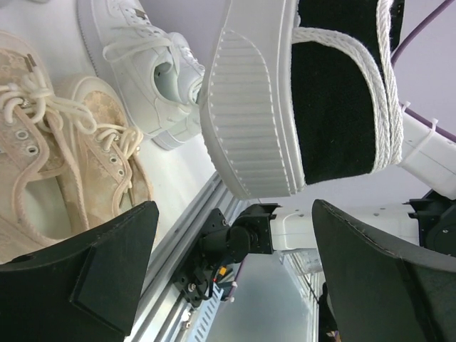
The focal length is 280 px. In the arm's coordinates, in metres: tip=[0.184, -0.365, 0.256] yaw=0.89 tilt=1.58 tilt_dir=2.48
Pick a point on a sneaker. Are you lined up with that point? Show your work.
Sneaker: at (133, 55)
Going straight down, the gripper lands at: (10, 287)
Offset right in the image: about -0.027 m (measured parallel to the ground, though from here the point appears right of the landing spot)
Offset up in the image: about 0.297 m
Image right, in the arm's axes = (cos(yaw), sin(yaw)) = (cos(0.89), sin(0.89)) = (0.629, 0.777)
Image up, in the arm's axes = (-sin(yaw), cos(yaw)) = (-0.777, 0.629)
Move = offset right * image right + offset up * image up = -0.027 * (0.629, 0.777) + 0.297 * (-0.777, 0.629) = (-0.248, 0.166) m
New position = tip + move = (0.184, -0.365) + (-0.248, 0.166) = (-0.064, -0.199) m
Length of the move = sqrt((-0.248)^2 + 0.166^2) = 0.298 m
Lined up (within 0.02 m)? 0.298 >= 0.02, so no
